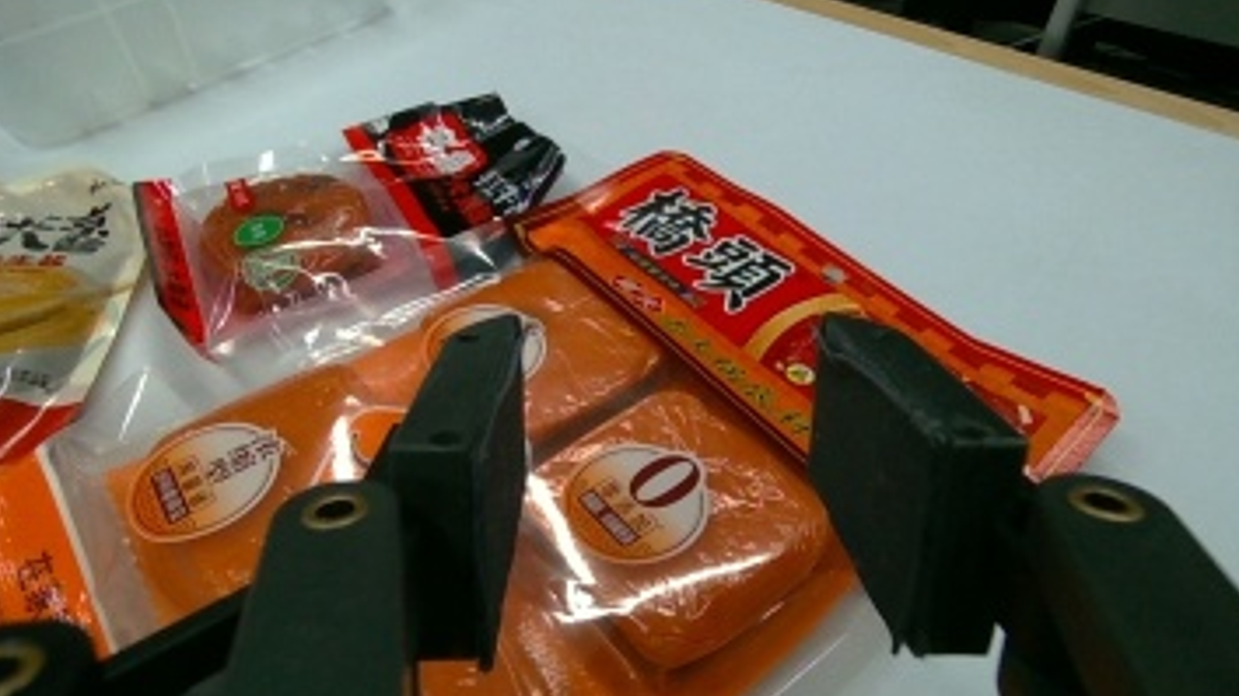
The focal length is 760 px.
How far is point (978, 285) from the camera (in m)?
0.27
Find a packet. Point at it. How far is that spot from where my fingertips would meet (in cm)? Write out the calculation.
Where the fingertips would meet: pixel (664, 362), depth: about 11.2 cm
Packet: pixel (309, 239), depth: about 25.9 cm
Forward = object depth - fingertip depth = 25.9 - 11.2 = 14.7 cm
Right of the fingertips: about -10.9 cm
Down from the fingertips: about -3.3 cm
Distance = sqrt(forward^2 + right^2 + down^2) = sqrt(14.7^2 + (-10.9)^2 + (-3.3)^2) = 18.6 cm
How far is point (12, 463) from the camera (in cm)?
20.7
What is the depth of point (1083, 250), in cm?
28.4
